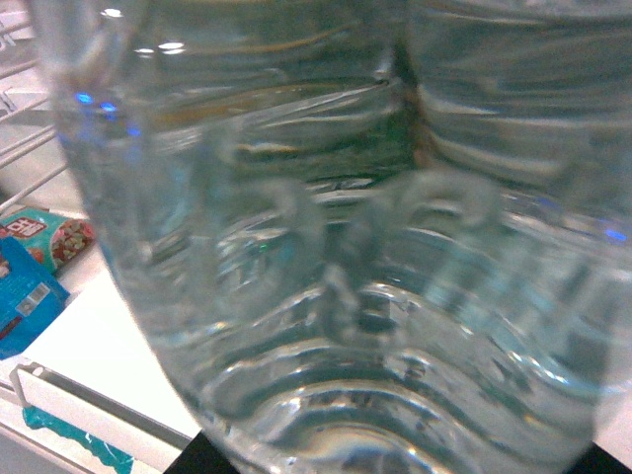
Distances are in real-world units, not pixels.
The segment joining point column 117, row 394 and point column 48, row 351 has a length of 77 millimetres.
The distance from the camera to point column 59, row 348 is 281 millimetres.
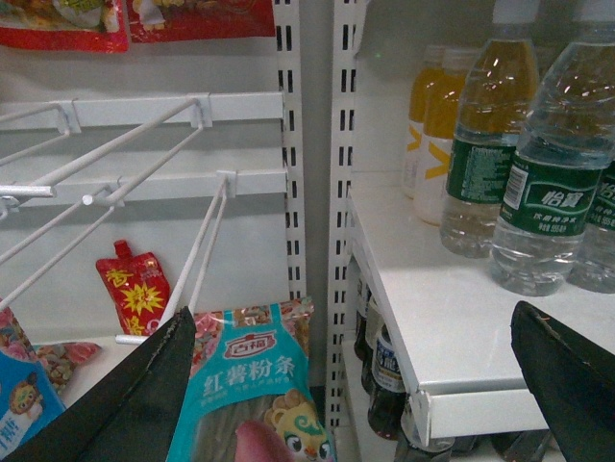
The segment joining point column 354, row 410 and point column 496, row 40 has a length of 504 millimetres.
The distance from the camera to point column 191, row 394 is 516 millimetres.
